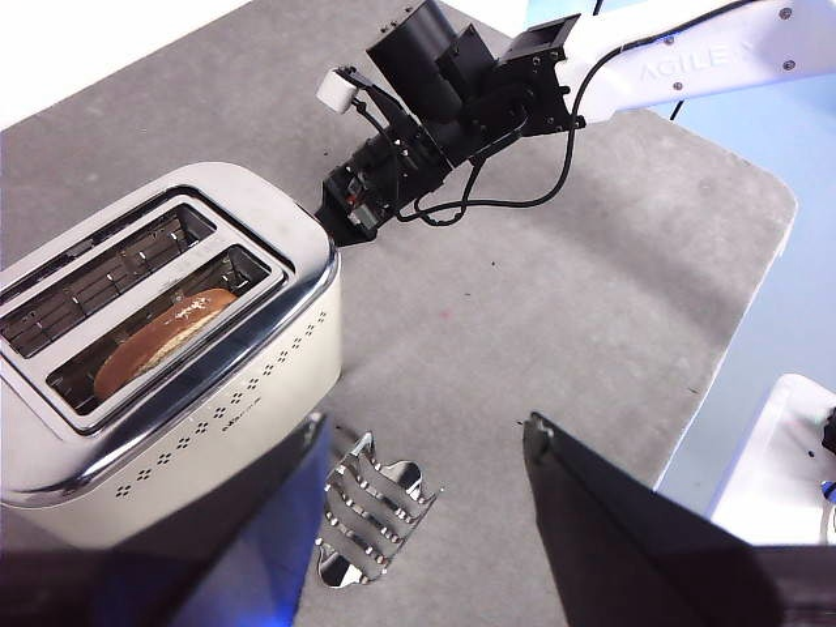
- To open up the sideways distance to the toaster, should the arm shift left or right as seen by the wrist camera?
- Right
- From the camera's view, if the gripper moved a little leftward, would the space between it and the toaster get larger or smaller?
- Smaller
